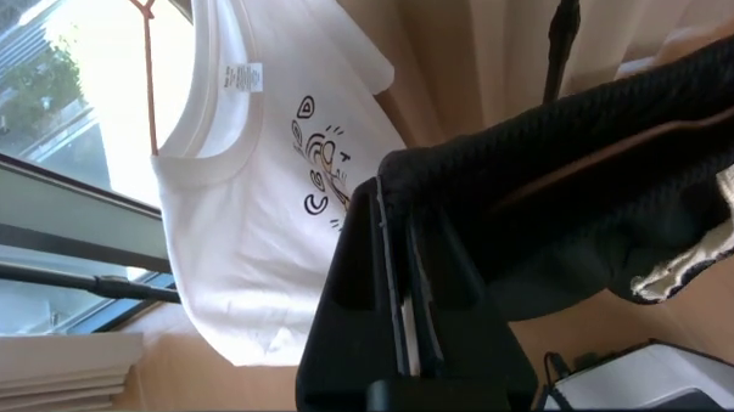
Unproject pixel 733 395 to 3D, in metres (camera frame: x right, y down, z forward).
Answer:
(0.704, 0.366, 0.769)

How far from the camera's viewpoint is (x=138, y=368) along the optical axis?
1.510 metres

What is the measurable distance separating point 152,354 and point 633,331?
1.629 metres

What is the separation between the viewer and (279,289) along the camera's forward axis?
0.400 meters

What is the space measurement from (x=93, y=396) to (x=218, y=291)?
140.2 centimetres

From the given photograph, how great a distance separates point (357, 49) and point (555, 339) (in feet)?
3.191

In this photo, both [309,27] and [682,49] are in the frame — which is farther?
[682,49]

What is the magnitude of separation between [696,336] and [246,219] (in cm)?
120.0

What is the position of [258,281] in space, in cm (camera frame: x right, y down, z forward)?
(-10.2, 7.1, 37.0)

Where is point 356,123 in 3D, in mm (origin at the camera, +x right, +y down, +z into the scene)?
(-19, -133, 635)

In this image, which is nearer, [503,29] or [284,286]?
[284,286]

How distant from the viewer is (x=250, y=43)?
0.380m

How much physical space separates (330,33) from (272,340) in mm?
387

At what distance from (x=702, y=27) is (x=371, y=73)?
120.2 centimetres

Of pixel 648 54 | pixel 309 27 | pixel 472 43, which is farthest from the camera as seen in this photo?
pixel 648 54

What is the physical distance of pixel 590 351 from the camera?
1.075 meters

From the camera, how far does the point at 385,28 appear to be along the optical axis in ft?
2.242

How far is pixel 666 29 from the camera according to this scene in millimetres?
1106

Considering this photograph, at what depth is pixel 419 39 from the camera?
0.765m

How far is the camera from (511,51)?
0.841 m

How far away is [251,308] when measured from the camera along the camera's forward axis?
35.2 centimetres

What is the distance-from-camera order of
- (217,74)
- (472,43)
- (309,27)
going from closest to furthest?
(217,74) < (309,27) < (472,43)

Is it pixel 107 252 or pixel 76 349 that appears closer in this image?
pixel 107 252
